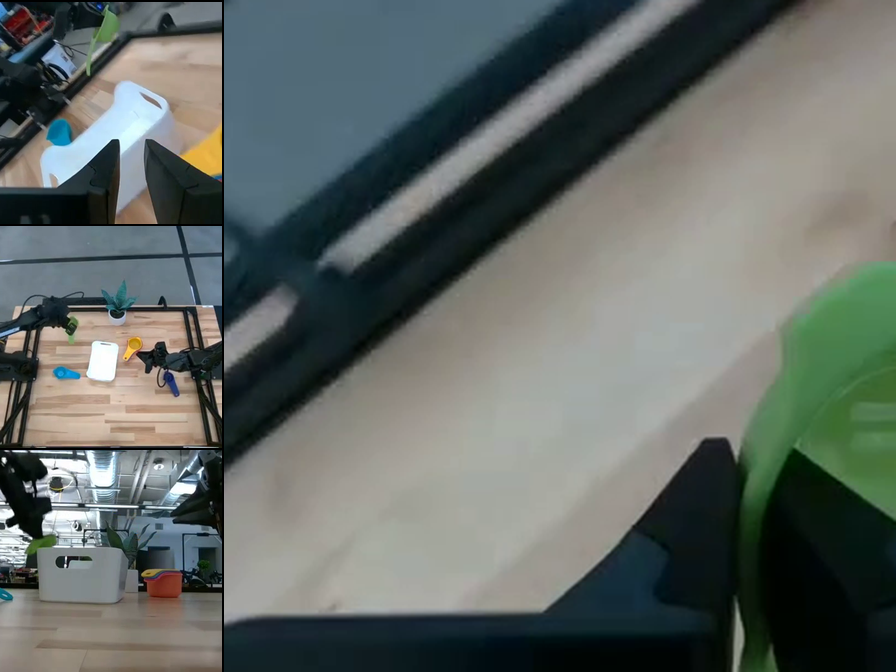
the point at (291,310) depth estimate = 10.7 in
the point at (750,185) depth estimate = 10.4 in
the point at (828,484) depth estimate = 3.3 in
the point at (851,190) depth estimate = 10.0 in
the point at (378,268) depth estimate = 10.7 in
